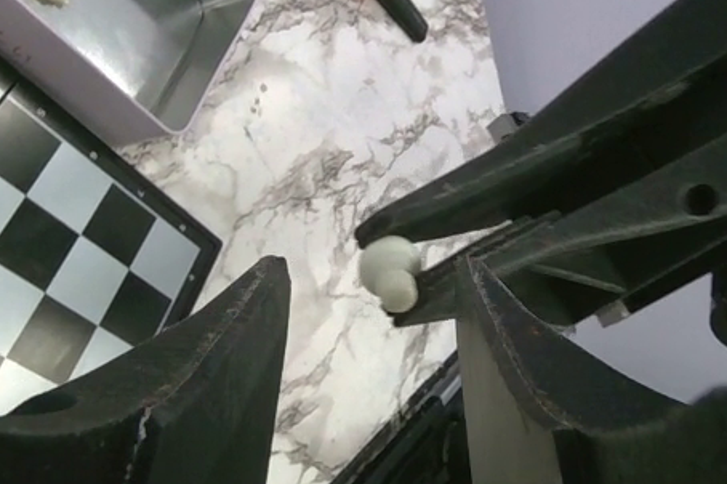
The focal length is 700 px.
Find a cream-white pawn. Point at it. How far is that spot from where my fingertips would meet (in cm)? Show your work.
Where the fingertips would meet: at (369, 271), depth ≈ 14.9 cm
Cream-white pawn: at (389, 258), depth ≈ 16.4 cm
Forward = object depth − fingertip depth = 16.4 − 14.9 = 1.5 cm
Right of the fingertips ≈ 0.4 cm
Down from the fingertips ≈ -0.1 cm
Distance = √(forward² + right² + down²) = √(1.5² + 0.4² + (-0.1)²) = 1.6 cm
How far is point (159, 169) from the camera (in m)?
0.391
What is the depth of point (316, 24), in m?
0.519
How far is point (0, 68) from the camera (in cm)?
30.6
